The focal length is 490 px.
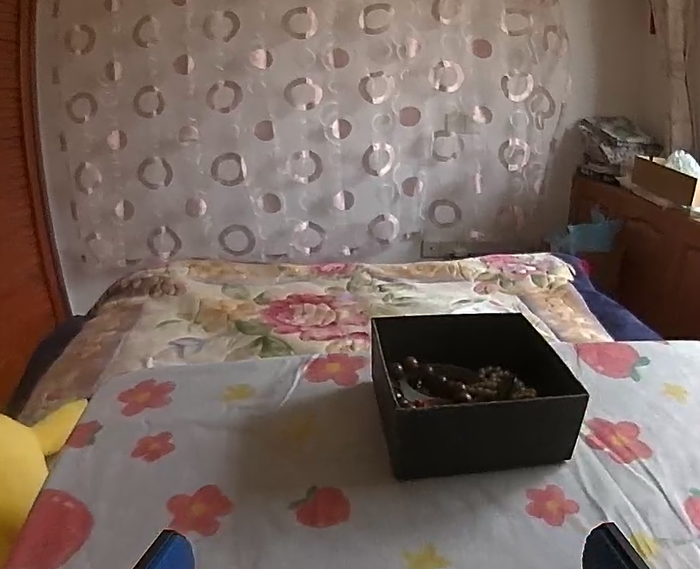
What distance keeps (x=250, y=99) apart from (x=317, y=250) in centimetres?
75.2

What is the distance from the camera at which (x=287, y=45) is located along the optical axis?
1876mm

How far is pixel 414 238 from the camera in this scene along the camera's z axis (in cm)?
224.2

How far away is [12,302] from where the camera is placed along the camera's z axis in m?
0.937

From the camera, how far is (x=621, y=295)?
1.853m

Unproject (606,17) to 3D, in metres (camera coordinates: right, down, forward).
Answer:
(1.189, -1.411, 1.916)

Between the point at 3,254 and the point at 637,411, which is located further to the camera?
the point at 3,254

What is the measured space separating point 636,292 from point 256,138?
1.694m

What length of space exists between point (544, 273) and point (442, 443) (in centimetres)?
122.1

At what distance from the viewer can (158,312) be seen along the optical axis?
113.7cm

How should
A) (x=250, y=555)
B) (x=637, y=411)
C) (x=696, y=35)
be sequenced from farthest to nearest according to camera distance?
(x=696, y=35)
(x=637, y=411)
(x=250, y=555)

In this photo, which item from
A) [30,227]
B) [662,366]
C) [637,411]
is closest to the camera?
[637,411]

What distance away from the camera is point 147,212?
6.680 feet

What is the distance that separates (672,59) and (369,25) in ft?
4.371

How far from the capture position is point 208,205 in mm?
2069

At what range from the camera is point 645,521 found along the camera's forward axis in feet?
0.777

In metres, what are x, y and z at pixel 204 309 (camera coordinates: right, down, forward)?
(-0.361, 0.051, 1.172)

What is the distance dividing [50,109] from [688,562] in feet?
7.967

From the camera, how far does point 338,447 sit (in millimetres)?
323

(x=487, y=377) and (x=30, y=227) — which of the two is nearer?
(x=487, y=377)

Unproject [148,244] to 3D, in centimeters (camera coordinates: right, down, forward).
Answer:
(-91.0, -21.4, 208.0)

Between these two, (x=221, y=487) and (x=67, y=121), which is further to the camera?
(x=67, y=121)

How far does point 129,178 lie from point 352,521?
2.071m
